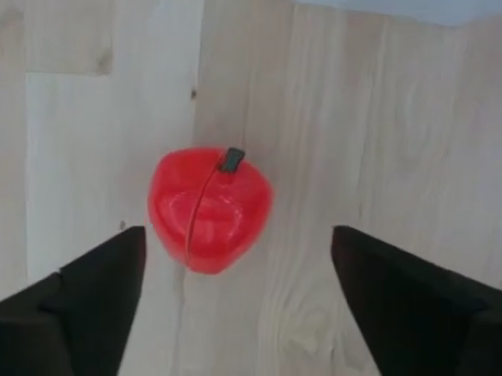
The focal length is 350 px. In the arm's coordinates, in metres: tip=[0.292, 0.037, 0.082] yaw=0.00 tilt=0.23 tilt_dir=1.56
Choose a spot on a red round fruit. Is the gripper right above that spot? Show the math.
Red round fruit: pixel (210, 208)
Where the gripper would land: (234, 214)
Error right in the picture ≈ -0.010 m
Error up in the picture ≈ 0.003 m
Picture right, in the arm's axes = (cos(yaw), sin(yaw)) = (cos(0.00), sin(0.00)) = (1.000, 0.000)
Picture up, in the arm's axes = (-sin(yaw), cos(yaw)) = (0.000, 1.000)
Move = error right × picture right + error up × picture up = -0.010 × (1.000, 0.000) + 0.003 × (0.000, 1.000) = (-0.010, 0.003) m
New position = tip + move = (0.292, 0.037) + (-0.010, 0.003) = (0.282, 0.040) m
Distance to move = √((-0.010)² + 0.003²) = 0.010 m
Lined up (within 0.02 m)? 0.010 < 0.02, so yes
